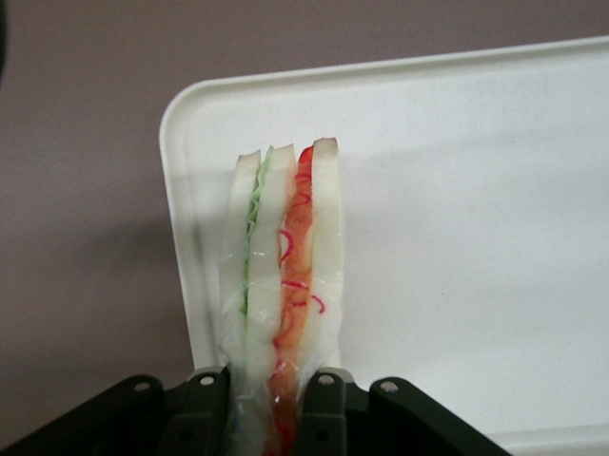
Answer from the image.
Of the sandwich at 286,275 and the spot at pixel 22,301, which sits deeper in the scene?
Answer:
The spot at pixel 22,301, I'd say.
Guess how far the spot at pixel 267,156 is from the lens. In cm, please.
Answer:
The spot at pixel 267,156 sits about 15.6 cm away.
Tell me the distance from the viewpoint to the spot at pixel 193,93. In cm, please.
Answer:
It's about 21.2 cm away.
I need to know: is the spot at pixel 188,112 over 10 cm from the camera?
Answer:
yes
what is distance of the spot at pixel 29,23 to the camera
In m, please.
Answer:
Depth: 0.219 m.
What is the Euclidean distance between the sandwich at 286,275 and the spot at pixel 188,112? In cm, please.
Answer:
It's about 14.2 cm.
